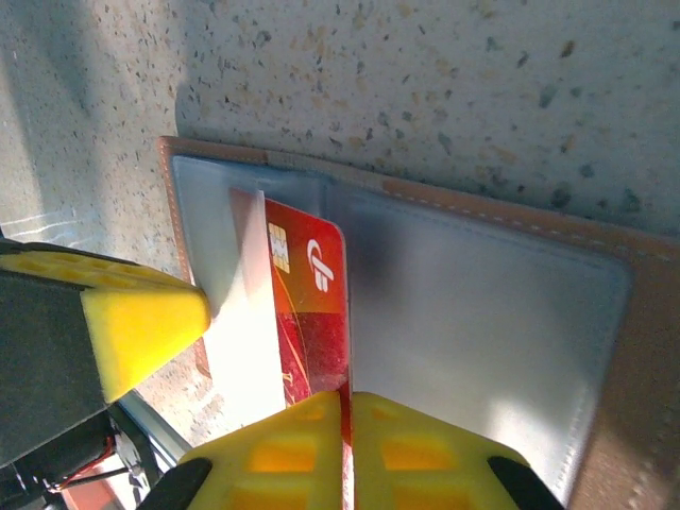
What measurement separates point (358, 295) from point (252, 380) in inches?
2.59

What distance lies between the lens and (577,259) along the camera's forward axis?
68 millimetres

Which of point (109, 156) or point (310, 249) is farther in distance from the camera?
point (109, 156)

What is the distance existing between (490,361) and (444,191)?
36 mm

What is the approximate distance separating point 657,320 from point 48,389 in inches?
5.67

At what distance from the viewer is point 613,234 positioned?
65 mm

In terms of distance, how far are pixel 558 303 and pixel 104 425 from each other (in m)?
0.436

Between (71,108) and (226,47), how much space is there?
145mm

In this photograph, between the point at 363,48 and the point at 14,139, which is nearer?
the point at 363,48

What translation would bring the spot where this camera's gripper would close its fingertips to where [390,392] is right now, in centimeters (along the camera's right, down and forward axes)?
(1.1, 0.0, 1.5)

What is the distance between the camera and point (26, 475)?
348 mm

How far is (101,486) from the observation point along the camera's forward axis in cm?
55.8

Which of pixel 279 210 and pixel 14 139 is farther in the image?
pixel 14 139

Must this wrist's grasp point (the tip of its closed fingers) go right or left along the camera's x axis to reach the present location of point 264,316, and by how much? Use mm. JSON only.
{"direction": "left", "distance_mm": 25}

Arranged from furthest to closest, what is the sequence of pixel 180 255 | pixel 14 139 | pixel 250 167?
1. pixel 14 139
2. pixel 180 255
3. pixel 250 167

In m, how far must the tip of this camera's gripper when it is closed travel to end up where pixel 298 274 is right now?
0.034

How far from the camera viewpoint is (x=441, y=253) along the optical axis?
0.085 m

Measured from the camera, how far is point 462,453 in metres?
0.064

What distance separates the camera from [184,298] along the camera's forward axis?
139 millimetres

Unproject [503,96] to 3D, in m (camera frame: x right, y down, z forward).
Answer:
(0.028, -0.028, 0.070)

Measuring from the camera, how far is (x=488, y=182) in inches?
3.04

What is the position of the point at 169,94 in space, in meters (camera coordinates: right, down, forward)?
(-0.059, -0.057, 0.142)

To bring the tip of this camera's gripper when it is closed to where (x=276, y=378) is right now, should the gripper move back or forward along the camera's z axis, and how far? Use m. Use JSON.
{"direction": "forward", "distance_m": 0.041}

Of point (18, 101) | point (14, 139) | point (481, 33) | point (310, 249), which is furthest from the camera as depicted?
point (14, 139)

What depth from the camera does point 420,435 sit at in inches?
2.77

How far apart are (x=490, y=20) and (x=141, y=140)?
0.147m

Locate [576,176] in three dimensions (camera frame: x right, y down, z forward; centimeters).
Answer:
(3.8, -1.3, 6.7)
